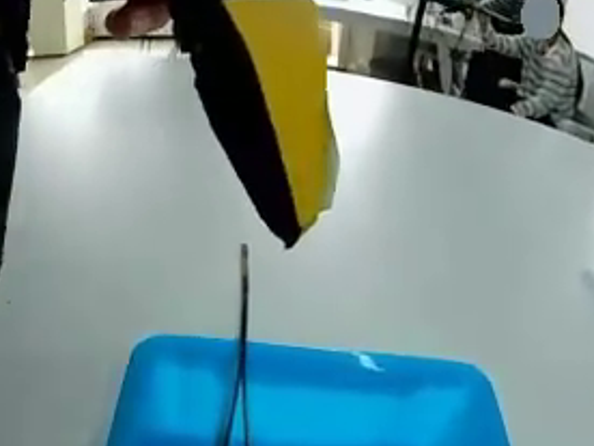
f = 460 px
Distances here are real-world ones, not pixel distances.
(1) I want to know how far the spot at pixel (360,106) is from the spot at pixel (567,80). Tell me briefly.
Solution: Roughly 1738 mm in a straight line.
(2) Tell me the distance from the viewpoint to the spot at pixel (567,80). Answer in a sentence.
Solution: It's about 1740 mm away.
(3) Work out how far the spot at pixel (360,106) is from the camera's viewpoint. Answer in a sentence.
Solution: It's about 552 mm away.
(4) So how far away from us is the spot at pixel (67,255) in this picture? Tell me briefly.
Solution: About 241 mm.
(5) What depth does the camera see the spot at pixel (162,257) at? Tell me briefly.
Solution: 251 mm, roughly.
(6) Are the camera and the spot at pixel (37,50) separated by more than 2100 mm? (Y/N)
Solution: Y
